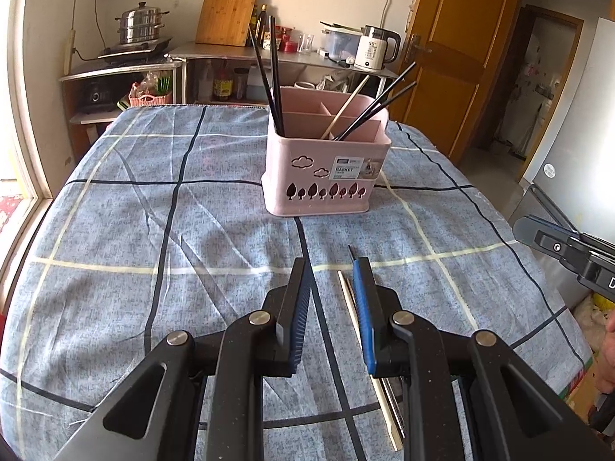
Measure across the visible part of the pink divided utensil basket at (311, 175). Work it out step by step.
True size ~ 17.3 cm
Opposite edges: (319, 214), (334, 91)
Apparent size = sqrt((334 - 319)**2 + (214 - 91)**2) = 124 px
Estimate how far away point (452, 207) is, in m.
0.44
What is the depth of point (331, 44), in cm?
138.5
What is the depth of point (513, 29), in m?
1.36
